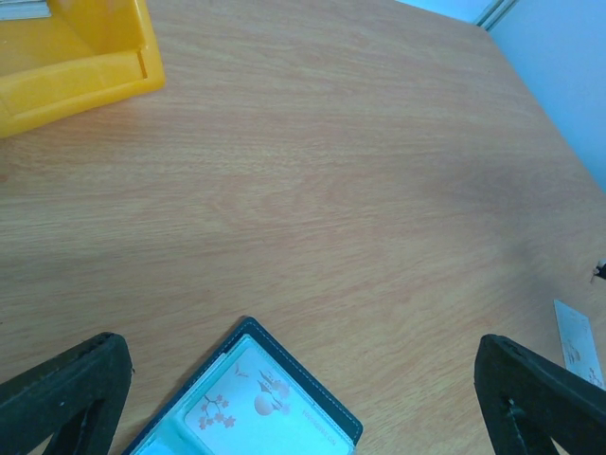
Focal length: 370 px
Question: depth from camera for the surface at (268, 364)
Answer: The estimated depth of the surface at (268, 364) from the camera is 22.4 centimetres.

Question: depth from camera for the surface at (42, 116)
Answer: The estimated depth of the surface at (42, 116) from the camera is 21.3 centimetres.

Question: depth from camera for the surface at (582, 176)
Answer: The estimated depth of the surface at (582, 176) from the camera is 60.4 centimetres.

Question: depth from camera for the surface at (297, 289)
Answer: The estimated depth of the surface at (297, 289) from the camera is 26.8 centimetres.

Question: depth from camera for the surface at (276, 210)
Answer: The estimated depth of the surface at (276, 210) from the camera is 29.4 centimetres.

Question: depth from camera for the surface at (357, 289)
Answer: The estimated depth of the surface at (357, 289) from the camera is 29.2 centimetres.

